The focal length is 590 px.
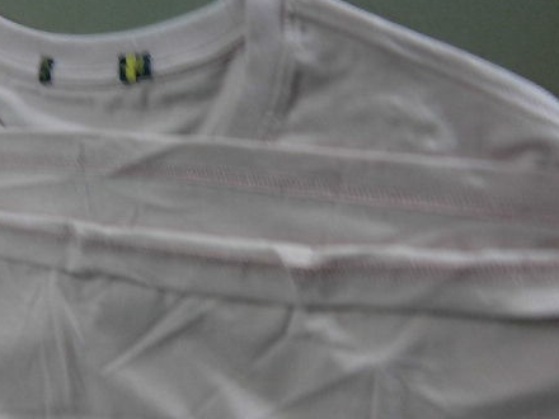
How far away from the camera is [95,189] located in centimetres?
28.5

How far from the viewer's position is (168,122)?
0.27 m

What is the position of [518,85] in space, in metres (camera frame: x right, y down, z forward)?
(0.093, -0.048, 0.234)

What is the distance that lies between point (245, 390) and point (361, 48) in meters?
0.16

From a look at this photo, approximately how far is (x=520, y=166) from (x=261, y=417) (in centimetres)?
15.5

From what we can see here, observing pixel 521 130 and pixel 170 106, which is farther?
pixel 170 106

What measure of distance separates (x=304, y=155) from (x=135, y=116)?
0.09 m

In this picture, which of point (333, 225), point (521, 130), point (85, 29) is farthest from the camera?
point (85, 29)

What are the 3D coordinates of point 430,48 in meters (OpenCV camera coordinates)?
(0.060, -0.065, 0.241)

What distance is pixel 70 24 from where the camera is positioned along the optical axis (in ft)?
0.94

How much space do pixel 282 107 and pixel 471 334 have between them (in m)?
0.12

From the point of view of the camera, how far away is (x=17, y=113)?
0.29 metres

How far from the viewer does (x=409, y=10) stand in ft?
0.80

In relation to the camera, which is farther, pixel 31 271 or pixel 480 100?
pixel 31 271

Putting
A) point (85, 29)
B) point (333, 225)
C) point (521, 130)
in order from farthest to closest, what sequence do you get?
point (85, 29)
point (333, 225)
point (521, 130)

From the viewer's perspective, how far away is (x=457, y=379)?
0.24m

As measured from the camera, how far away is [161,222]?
27.6 cm

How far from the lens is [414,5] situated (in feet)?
0.80

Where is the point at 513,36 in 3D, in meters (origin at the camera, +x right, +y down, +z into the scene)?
(0.091, -0.067, 0.233)

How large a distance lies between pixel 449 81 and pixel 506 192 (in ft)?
0.16

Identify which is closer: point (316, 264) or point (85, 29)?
point (316, 264)

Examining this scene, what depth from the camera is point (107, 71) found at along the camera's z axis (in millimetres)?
281

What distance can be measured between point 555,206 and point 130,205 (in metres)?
0.18
